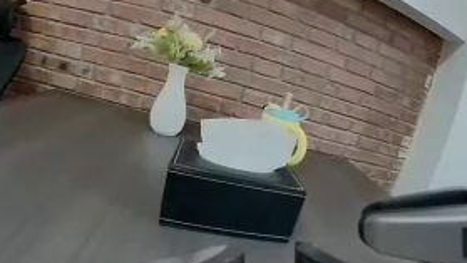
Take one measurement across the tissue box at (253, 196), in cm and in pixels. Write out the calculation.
True span ≈ 20.3 cm
Edges: (167, 180), (302, 205)
Span in the image = √((302 - 167)² + (205 - 180)²) = 137 px
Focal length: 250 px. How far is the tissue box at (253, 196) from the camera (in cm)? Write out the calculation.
Distance from the camera = focal length · true span / span in the image = 250 · 20.3 / 137 = 37.0 cm
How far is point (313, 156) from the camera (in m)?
0.974
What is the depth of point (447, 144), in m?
0.965
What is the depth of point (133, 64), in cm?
83.3
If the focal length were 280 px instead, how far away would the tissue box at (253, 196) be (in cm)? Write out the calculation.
Distance from the camera = focal length · true span / span in the image = 280 · 20.3 / 137 = 41.5 cm
